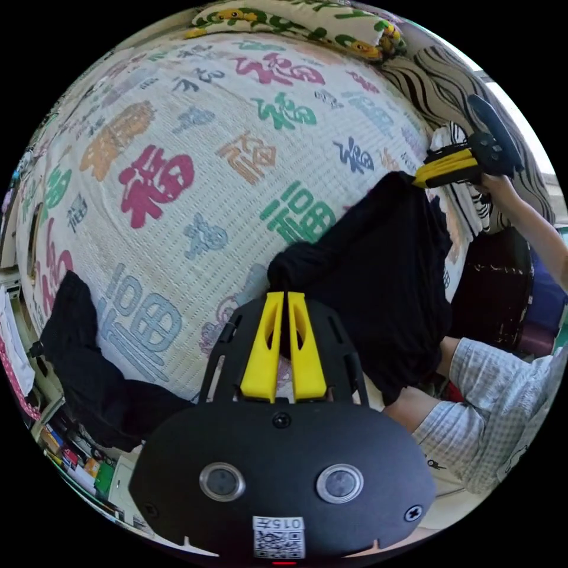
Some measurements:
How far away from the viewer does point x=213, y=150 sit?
7.0 inches.
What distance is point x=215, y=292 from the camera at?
8.2 inches.
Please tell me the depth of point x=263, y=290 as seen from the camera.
8.8 inches.
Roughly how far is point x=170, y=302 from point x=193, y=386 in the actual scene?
5.4 inches.
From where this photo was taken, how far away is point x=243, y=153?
7.4 inches.
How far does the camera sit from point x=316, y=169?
8.6 inches.
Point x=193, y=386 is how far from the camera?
8.4 inches.
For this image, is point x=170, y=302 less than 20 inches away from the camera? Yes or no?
Yes.
